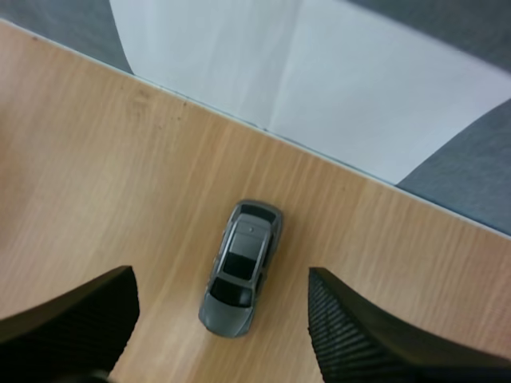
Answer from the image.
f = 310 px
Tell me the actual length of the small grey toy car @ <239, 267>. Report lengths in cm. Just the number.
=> 6.6
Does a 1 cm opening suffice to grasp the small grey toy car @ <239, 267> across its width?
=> no
